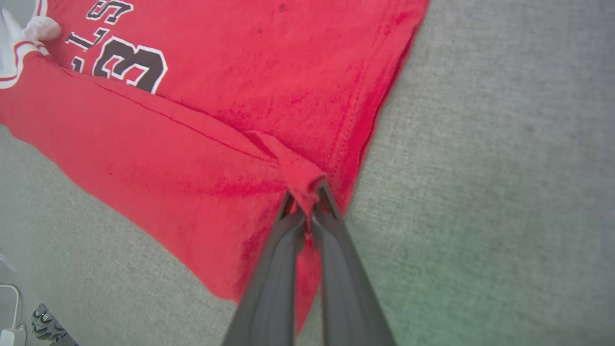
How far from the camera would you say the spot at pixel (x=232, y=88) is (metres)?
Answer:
0.133 m
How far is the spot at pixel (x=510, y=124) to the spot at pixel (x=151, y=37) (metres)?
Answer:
0.225 m
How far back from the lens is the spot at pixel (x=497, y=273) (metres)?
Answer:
0.084 m
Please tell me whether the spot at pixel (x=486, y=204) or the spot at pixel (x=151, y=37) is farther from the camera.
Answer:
The spot at pixel (x=151, y=37)
